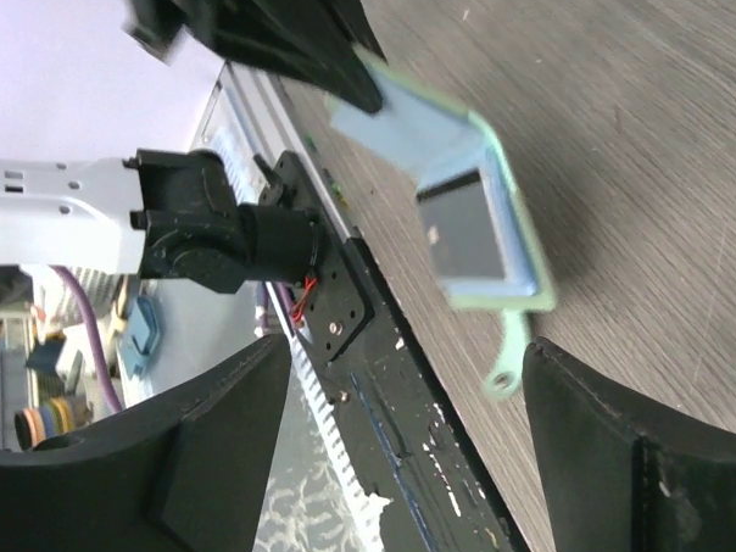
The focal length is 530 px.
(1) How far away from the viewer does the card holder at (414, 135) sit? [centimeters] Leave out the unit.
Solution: 25.2
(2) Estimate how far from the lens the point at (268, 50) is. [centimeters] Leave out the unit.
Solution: 22.7
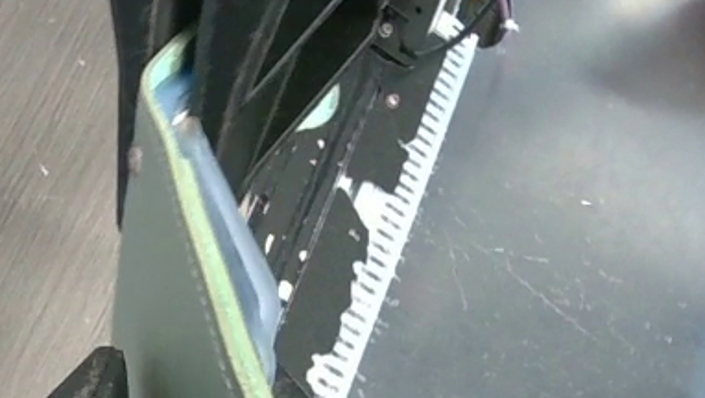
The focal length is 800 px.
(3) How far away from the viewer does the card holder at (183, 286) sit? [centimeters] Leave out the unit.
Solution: 11.9
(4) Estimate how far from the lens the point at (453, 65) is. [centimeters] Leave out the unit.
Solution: 67.7
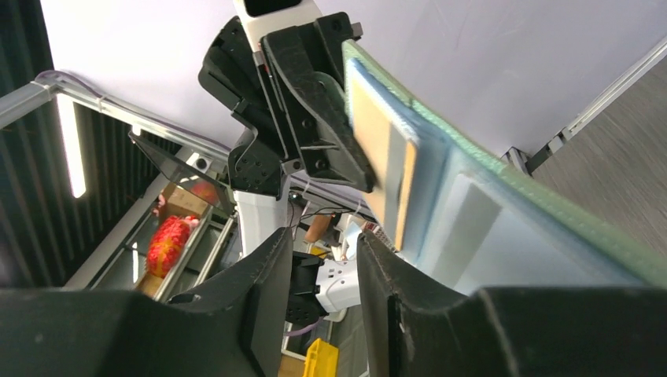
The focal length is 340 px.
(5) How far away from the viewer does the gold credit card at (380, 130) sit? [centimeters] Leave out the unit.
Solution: 14.9
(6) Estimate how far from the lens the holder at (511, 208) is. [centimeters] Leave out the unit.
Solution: 11.3
